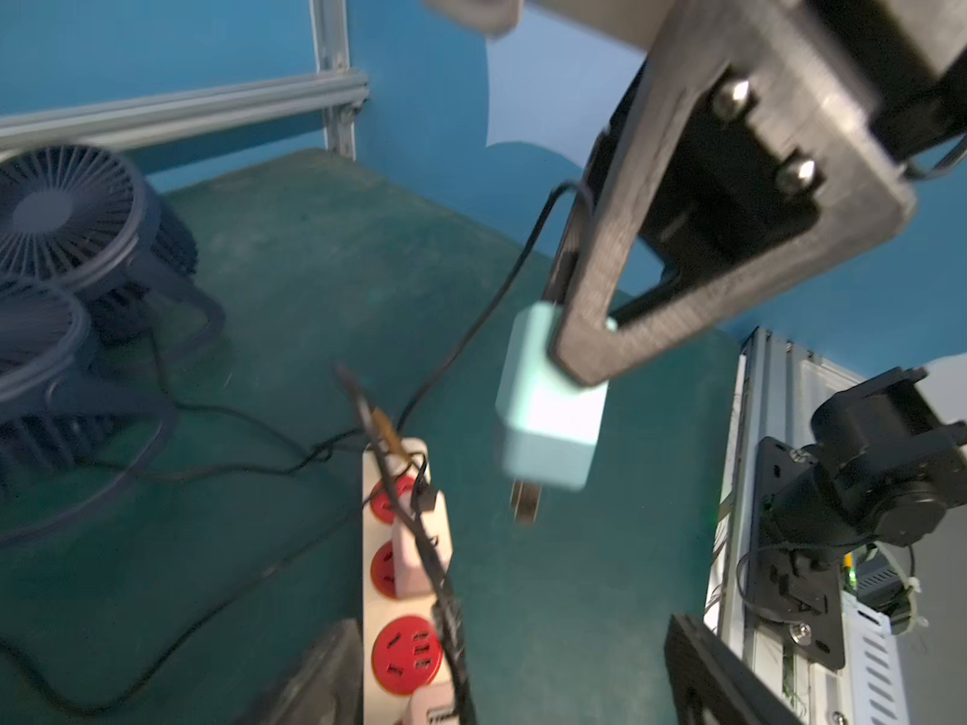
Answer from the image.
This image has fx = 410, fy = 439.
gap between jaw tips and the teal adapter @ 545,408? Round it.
2 inches
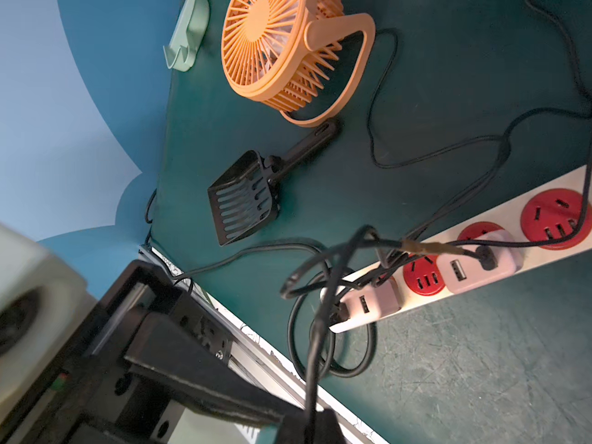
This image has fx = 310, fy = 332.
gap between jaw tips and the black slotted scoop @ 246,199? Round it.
15 inches
